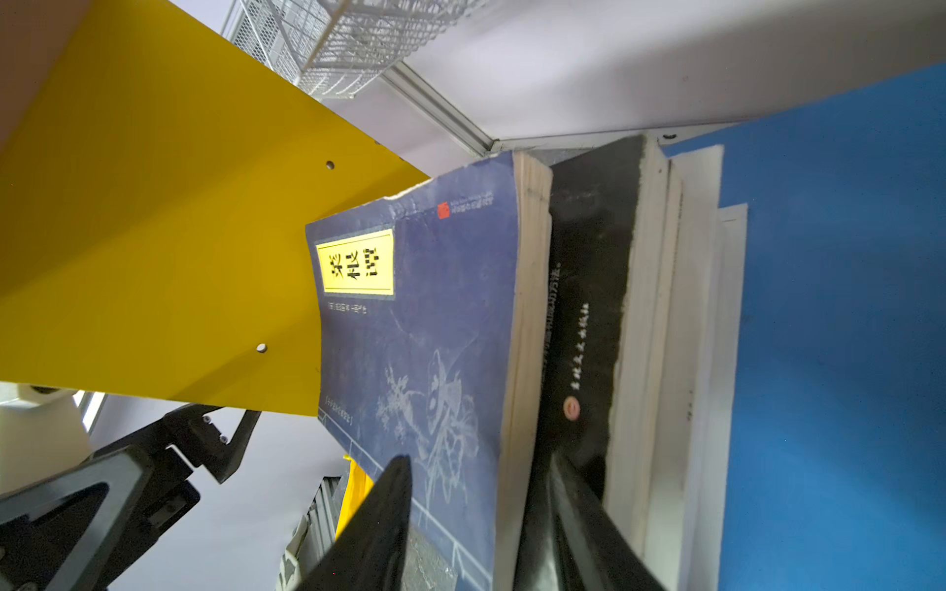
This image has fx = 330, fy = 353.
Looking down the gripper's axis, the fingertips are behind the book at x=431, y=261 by 6.7 centimetres.
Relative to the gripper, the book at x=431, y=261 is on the left.
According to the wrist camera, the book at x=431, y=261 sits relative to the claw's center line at 3.3 centimetres up.
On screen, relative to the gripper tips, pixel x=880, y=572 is lower.
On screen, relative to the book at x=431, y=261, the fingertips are lower.
